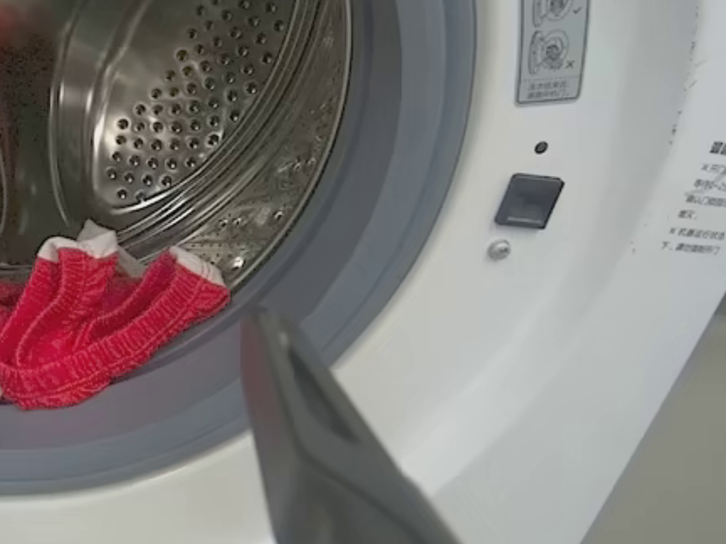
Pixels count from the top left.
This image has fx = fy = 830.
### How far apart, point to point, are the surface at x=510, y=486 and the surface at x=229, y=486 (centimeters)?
12.5 centimeters.

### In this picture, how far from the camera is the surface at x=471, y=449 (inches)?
15.6 inches.

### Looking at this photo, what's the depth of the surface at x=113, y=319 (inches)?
15.4 inches.

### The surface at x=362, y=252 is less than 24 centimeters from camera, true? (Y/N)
N.

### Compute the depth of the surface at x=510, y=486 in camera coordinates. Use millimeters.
414 millimeters.

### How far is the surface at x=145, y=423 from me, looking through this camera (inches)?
13.8 inches.

